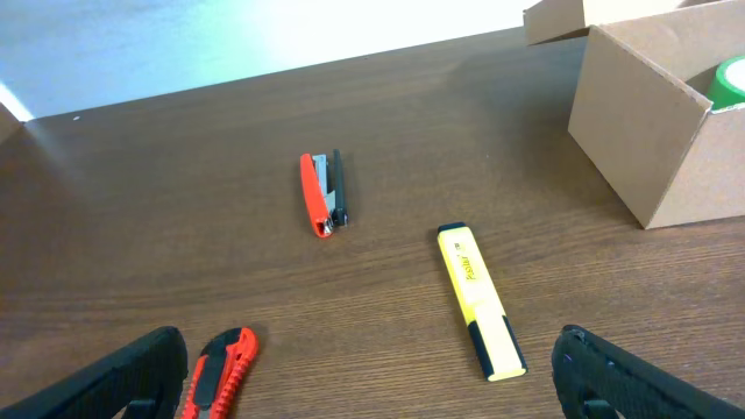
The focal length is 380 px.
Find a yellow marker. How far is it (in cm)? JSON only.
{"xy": [495, 342], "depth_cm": 21.8}
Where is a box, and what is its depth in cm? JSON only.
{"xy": [557, 19], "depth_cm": 34.9}
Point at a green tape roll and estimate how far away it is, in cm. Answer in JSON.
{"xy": [725, 93], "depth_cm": 29.8}
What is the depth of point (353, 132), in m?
0.428
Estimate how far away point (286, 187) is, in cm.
37.3
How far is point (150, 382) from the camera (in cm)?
8.0
